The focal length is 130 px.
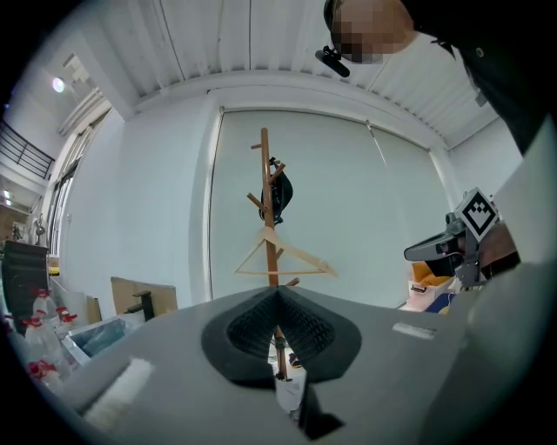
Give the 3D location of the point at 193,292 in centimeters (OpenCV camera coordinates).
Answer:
(-44.3, 37.0, 56.7)

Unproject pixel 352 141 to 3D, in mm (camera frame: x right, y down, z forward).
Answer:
(802, -874, 1181)

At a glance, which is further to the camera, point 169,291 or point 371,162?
point 371,162

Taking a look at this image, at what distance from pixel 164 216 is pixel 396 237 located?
5.878 feet

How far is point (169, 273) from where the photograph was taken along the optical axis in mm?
550

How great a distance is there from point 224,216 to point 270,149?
26.30 inches

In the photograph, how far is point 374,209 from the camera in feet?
3.313

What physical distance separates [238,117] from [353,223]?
145.9 cm

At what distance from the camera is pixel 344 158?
109.8 cm

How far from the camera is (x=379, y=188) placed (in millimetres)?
1077

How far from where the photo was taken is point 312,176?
39.56 inches

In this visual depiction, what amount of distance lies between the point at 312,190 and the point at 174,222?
36.80 inches

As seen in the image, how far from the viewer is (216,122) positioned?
3.233 ft

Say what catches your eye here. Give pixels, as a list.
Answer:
- wooden hanger (283, 256)

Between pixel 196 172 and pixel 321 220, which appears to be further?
pixel 321 220

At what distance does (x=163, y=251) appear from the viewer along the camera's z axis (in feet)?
1.874

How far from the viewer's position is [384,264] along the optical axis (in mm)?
907
